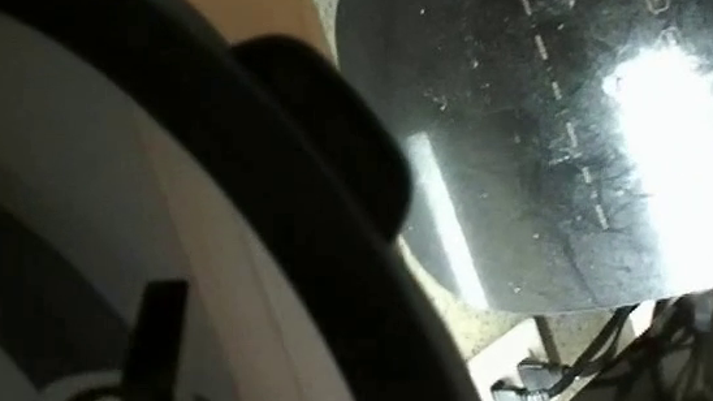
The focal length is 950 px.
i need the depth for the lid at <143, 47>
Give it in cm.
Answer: Estimated at 17.4 cm.
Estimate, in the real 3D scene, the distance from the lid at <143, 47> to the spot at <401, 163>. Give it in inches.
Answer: Best guess: 2.0 in.
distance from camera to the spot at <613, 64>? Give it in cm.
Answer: It's roughly 51.6 cm from the lens.
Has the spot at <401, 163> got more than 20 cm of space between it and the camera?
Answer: No.
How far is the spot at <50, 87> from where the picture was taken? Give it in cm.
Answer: That's 20.2 cm.
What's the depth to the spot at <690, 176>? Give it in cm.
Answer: Looks like 51.0 cm.
